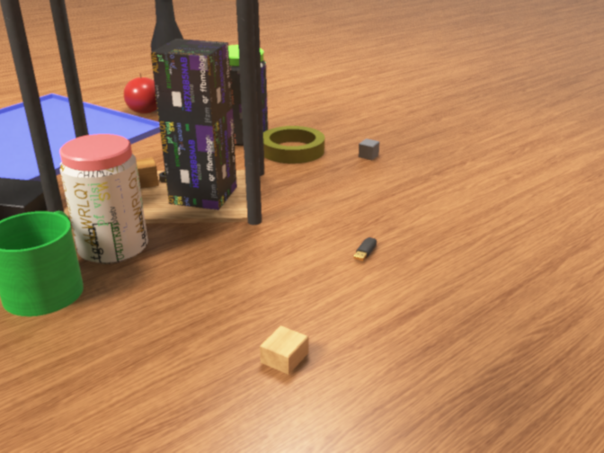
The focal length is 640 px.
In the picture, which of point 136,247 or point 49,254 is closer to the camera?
point 49,254

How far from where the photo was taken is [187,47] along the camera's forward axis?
79.1 centimetres

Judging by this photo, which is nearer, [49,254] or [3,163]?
[49,254]

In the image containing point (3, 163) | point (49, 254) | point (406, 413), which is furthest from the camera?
point (3, 163)

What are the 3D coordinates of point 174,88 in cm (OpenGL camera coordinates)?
(-15.5, 16.9, -78.5)

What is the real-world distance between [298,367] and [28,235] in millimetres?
338

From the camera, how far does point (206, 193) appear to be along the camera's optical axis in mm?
848

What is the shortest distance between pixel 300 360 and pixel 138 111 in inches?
29.11

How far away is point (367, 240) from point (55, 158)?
1.767ft

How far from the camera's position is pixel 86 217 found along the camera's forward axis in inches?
28.28

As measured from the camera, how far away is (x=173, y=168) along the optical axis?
0.842 metres

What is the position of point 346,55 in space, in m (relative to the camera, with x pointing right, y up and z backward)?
(0.111, 0.427, -1.581)

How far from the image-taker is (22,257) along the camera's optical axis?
0.633 metres

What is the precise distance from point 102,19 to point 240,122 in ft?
3.655

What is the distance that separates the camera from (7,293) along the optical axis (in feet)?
2.160

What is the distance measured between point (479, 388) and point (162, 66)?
1.693ft

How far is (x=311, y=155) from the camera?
39.63 inches

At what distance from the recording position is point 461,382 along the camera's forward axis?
0.577 meters

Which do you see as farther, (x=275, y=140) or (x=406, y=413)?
(x=275, y=140)

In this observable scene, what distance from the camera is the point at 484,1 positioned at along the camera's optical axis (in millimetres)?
2232

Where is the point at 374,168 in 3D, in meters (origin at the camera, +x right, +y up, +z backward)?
(0.113, 0.090, -0.988)

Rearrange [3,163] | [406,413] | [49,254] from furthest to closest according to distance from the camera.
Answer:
[3,163] → [49,254] → [406,413]

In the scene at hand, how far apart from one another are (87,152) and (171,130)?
0.138m
